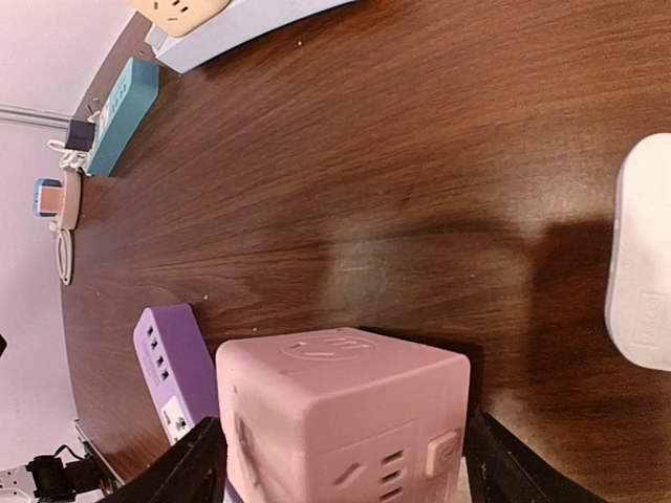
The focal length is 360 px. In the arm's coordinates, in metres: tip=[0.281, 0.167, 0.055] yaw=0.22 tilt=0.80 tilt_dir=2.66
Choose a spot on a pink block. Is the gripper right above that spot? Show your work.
Pink block: pixel (341, 414)
Where the gripper would land: (346, 439)
Gap right in the picture ≈ 0.012 m
Gap up in the picture ≈ 0.017 m
Picture right, in the arm's axes = (cos(yaw), sin(yaw)) = (cos(0.22), sin(0.22)) = (0.976, 0.218)
Picture up, in the arm's axes = (-sin(yaw), cos(yaw)) = (-0.218, 0.976)
Move = gap right * picture right + gap up * picture up = 0.012 * (0.976, 0.218) + 0.017 * (-0.218, 0.976) = (0.008, 0.019) m
Target = tip + move = (0.281, 0.167) + (0.008, 0.019) = (0.289, 0.186) m
Length of the move = sqrt(0.008^2 + 0.019^2) = 0.021 m
Lined up (within 0.02 m)? 0.021 >= 0.02, so no
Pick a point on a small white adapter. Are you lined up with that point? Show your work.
Small white adapter: pixel (640, 283)
Where the gripper would land: (346, 439)
Gap right in the picture ≈ 0.076 m
Gap up in the picture ≈ 0.042 m
Picture right, in the arm's axes = (cos(yaw), sin(yaw)) = (cos(0.22), sin(0.22)) = (0.976, 0.218)
Picture up, in the arm's axes = (-sin(yaw), cos(yaw)) = (-0.218, 0.976)
Move = gap right * picture right + gap up * picture up = 0.076 * (0.976, 0.218) + 0.042 * (-0.218, 0.976) = (0.065, 0.058) m
Target = tip + move = (0.281, 0.167) + (0.065, 0.058) = (0.346, 0.225) m
Length of the move = sqrt(0.065^2 + 0.058^2) = 0.087 m
Lined up (within 0.02 m)? 0.087 >= 0.02, so no
